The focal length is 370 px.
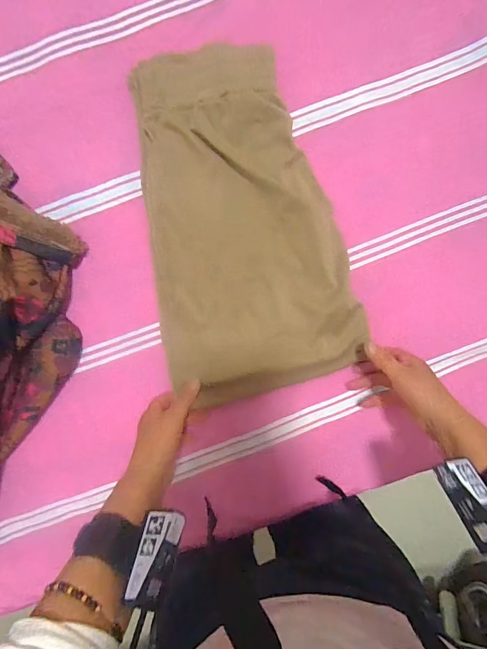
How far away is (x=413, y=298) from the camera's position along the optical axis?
497 millimetres

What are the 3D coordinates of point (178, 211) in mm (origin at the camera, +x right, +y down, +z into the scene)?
(-78, -135, 440)

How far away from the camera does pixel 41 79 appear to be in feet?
1.445

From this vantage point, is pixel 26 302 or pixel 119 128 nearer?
pixel 26 302

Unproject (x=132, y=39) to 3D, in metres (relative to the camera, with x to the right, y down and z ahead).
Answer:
(-0.134, -0.344, 0.445)

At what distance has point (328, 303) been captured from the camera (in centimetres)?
44.6

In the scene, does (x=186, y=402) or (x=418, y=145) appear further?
(x=418, y=145)

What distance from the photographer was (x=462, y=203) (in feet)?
1.588

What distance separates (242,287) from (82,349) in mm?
218

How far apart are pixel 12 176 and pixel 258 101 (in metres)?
0.306

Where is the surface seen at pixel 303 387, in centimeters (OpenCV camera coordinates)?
(8.4, 8.8, 51.3)

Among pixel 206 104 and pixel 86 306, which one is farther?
pixel 86 306

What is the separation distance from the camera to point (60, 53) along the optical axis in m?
0.442

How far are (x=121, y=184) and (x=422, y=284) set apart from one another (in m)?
0.417

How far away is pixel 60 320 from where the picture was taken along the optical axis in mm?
445

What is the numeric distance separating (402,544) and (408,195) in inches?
21.22

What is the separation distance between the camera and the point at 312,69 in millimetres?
473

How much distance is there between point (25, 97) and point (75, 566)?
19.83 inches

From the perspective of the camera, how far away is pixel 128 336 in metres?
0.485

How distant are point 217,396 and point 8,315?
255mm

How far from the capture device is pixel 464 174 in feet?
1.567
